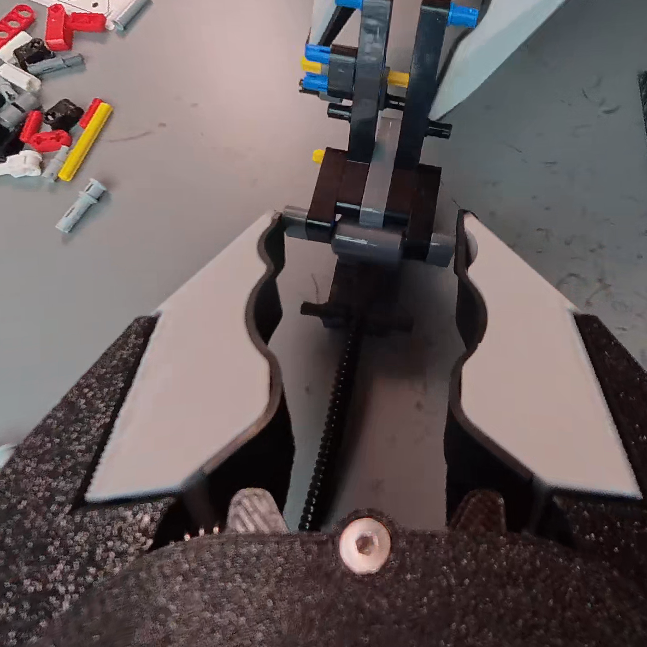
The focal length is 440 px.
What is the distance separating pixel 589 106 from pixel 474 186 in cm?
7.0

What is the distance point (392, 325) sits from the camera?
0.16 meters

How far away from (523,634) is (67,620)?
47 millimetres

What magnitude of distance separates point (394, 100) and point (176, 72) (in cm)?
12.4

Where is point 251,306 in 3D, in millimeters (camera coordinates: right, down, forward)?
(-15, -5, 97)

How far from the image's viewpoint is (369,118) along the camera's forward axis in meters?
0.13

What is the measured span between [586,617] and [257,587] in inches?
1.38

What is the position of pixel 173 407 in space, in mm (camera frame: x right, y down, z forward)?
(-24, 13, 79)

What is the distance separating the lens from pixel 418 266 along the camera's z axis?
172 millimetres

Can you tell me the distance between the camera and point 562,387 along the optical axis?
0.243 ft

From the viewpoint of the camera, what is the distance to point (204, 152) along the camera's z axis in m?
0.19

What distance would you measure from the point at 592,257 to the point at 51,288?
0.21 meters

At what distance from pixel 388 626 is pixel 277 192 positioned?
16.4 centimetres

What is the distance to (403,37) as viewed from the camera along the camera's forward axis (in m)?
0.20

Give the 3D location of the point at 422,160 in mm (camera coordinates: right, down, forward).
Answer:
(44, -72, 181)

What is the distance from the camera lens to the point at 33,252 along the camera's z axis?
191mm

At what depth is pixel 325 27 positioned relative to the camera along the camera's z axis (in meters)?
0.14

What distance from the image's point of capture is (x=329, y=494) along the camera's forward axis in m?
0.16
